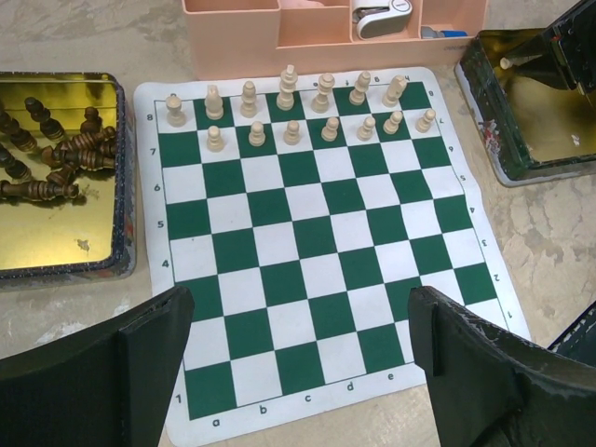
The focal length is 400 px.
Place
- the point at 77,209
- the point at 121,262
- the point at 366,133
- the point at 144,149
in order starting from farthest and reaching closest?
the point at 366,133
the point at 144,149
the point at 77,209
the point at 121,262

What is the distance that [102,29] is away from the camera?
43.3 cm

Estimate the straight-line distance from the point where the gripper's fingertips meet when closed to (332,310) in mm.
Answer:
216

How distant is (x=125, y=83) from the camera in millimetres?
413

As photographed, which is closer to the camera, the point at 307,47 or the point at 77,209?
the point at 77,209

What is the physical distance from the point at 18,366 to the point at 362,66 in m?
0.442

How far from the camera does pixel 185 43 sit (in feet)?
1.439

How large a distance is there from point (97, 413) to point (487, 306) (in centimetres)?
36.6

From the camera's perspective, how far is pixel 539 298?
38.3 centimetres

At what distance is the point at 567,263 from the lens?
1.314 ft

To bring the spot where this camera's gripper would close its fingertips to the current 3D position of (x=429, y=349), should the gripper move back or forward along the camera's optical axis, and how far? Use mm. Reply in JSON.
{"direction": "back", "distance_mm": 22}

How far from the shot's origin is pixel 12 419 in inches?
2.56

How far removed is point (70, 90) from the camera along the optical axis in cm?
36.5

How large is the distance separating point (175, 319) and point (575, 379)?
0.363ft

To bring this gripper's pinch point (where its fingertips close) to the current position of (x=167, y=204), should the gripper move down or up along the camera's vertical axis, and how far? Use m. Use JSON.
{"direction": "up", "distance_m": 0.044}

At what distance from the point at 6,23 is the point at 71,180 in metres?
0.193

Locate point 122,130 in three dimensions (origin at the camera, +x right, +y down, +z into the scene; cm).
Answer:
(-14.4, -7.6, 34.0)

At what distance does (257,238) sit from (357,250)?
94 mm

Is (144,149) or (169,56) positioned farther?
(169,56)

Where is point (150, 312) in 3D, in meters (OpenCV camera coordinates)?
(-0.041, 0.025, 0.115)

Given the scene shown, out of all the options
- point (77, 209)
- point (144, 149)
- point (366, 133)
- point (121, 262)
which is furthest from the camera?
point (366, 133)

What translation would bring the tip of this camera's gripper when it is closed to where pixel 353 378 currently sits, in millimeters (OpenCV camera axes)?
(45, 106, 190)

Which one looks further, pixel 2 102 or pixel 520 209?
pixel 520 209

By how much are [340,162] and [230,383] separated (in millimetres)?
230

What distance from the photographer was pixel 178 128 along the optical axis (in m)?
0.401

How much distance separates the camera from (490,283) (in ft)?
1.252

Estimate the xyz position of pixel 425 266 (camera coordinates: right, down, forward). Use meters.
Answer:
(0.124, 0.042, 0.380)
